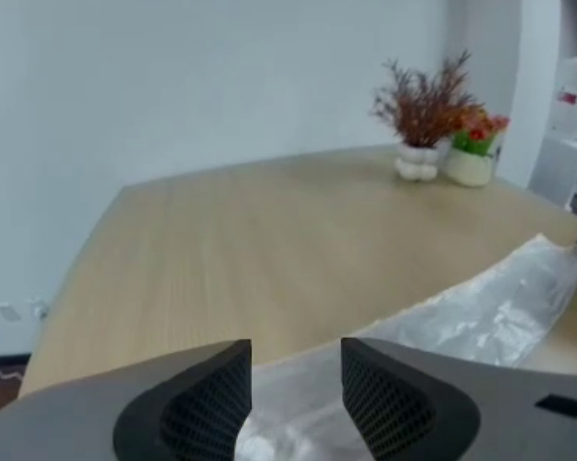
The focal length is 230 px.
**What is the depth value of the spot at pixel <316, 167>? Roughly is fine.**
25 in

**Please tell me the depth of the spot at pixel <207, 99> as seen from the camera. Roughly is fine.**
23 in

**So how far away from us is the spot at pixel <387, 363> in this picture? Roughly is fine.**
3 in

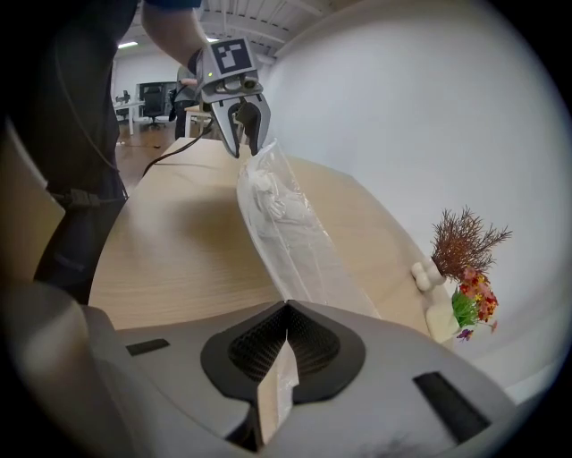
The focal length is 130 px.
**What is the depth value of the spot at pixel <214, 189>? Roughly is fine.**
10 in

**Please tell me the depth of the spot at pixel <174, 215> as seen from the camera. Roughly is fine.**
7 in

**So how far away from us is the spot at pixel <276, 233> in this picture? Roughly is fine.**
10 in

